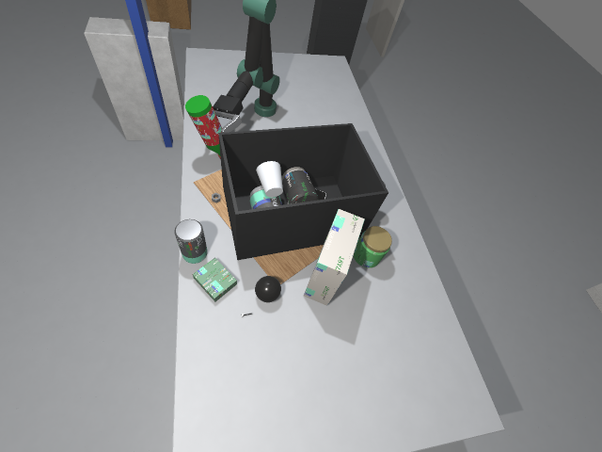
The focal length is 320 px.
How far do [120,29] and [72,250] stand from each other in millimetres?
1221

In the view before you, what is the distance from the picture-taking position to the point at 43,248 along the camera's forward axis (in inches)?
68.51

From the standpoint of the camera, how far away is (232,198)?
71.4 centimetres

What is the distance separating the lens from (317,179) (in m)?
1.076

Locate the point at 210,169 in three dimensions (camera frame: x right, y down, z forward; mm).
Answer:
(-296, -182, 1037)

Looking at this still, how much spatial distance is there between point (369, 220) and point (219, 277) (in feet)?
1.418

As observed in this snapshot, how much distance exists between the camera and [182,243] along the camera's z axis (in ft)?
2.502

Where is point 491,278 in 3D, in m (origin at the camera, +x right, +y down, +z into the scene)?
(1.237, 0.339, 2.066)

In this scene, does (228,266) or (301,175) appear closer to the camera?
(228,266)

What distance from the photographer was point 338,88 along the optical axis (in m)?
1.391

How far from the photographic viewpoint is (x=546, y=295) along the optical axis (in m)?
2.058

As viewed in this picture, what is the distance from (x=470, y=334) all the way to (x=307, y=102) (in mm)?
1572

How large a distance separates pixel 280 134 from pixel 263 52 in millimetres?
321

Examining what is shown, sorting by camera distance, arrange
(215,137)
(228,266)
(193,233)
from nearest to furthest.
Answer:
(193,233) < (228,266) < (215,137)

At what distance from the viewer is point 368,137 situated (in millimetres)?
1244

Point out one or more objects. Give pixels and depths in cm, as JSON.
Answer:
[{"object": "cup", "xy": [270, 178], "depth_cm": 86.0}, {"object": "bottle", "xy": [205, 121], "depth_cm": 88.3}, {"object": "ball", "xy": [268, 289], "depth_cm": 77.7}, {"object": "box", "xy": [214, 279], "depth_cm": 80.9}]

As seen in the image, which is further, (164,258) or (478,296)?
(478,296)

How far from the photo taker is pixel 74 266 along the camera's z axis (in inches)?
67.29
